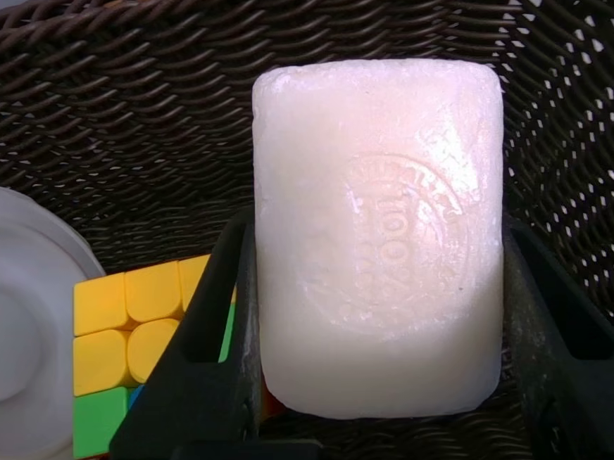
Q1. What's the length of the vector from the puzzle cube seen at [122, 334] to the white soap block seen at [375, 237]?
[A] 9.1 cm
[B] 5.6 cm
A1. A

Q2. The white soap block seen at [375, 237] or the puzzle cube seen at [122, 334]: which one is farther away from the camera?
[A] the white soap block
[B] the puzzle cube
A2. B

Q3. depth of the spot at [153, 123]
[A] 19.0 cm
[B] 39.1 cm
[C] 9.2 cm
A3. A

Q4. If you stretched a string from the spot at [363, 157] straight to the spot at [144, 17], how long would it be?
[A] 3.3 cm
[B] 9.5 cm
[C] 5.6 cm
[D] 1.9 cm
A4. B

